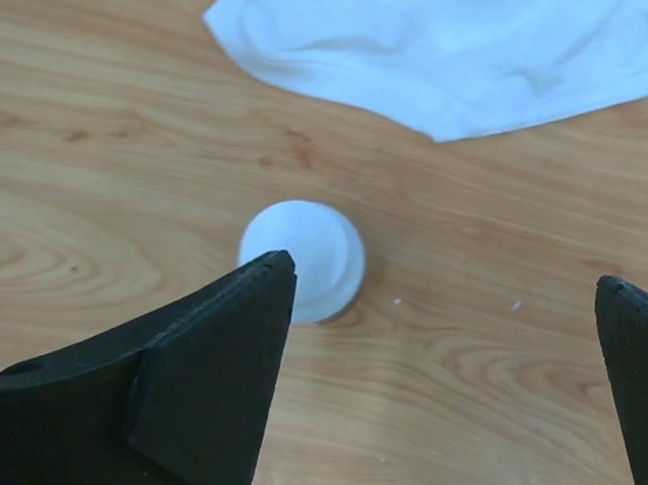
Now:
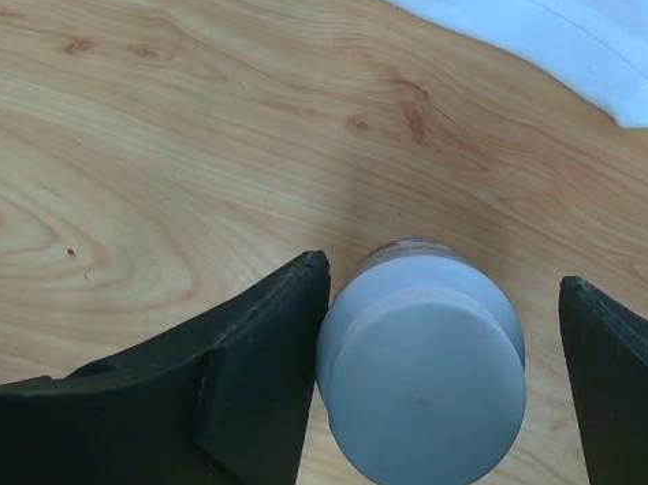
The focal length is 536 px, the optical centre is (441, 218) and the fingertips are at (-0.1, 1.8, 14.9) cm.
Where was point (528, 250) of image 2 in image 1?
[387, 227]
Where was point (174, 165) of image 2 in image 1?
[144, 203]
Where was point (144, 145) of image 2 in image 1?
[123, 192]
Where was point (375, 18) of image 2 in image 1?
[270, 97]
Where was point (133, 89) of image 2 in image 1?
[114, 158]
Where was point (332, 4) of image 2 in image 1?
[242, 93]
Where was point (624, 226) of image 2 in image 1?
[449, 204]
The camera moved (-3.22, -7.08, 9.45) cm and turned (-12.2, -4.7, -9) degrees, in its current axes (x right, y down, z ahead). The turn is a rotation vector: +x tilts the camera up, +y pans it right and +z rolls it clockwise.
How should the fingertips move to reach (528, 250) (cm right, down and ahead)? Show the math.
In image 1: (387, 227)
Lens distortion: small
Without the rotation = (387, 227) rotated by (12.2, 4.7, 9) degrees = (439, 107)
Disparity in y = 107 − 250 = -143 px
Pixels from centre = 107 − 218 = -111 px
Depth = (focal length × move down − pixels from centre × move ahead) / disparity = (536 × (-7.08) − (-111) × 9.45) / (-143) = (-3794.88 − (-1048.95)) / (-143) = -2745.93 / (-143) = 19.2 cm
Right of the camera = (x − centre x) × depth / focal length = (528 − 441) × 19.2 / 536 = 3.1 cm
Down from the camera = (y − centre y) × depth / focal length = (250 − 218) × 19.2 / 536 = 1.1 cm
Offset = (right, down, depth) − fingertips = (3.1, 1.1, 19.2) − (-0.1, 1.8, 14.9) = (3.2, -0.7, 4.3) cm
Would closing now pinch that exact spot? no
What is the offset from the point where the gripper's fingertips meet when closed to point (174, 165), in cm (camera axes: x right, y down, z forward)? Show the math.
In image 1: (144, 203)
Lens distortion: small
Without the rotation = (144, 203) rotated by (12.2, 4.7, 9) degrees = (204, 46)
Disparity in y = 46 − 165 = -119 px
Pixels from centre = 46 − 218 = -172 px
Depth = (focal length × move down − pixels from centre × move ahead) / disparity = (536 × (-7.08) − (-172) × 9.45) / (-119) = (-3794.88 − (-1625.4)) / (-119) = -2169.48 / (-119) = 18.2 cm
Right of the camera = (x − centre x) × depth / focal length = (174 − 441) × 18.2 / 536 = -9.1 cm
Down from the camera = (y − centre y) × depth / focal length = (165 − 218) × 18.2 / 536 = -1.8 cm
Offset = (right, down, depth) − fingertips = (-9.1, -1.8, 18.2) − (-0.1, 1.8, 14.9) = (-9.0, -3.6, 3.3) cm
Would closing now pinch that exact spot? no
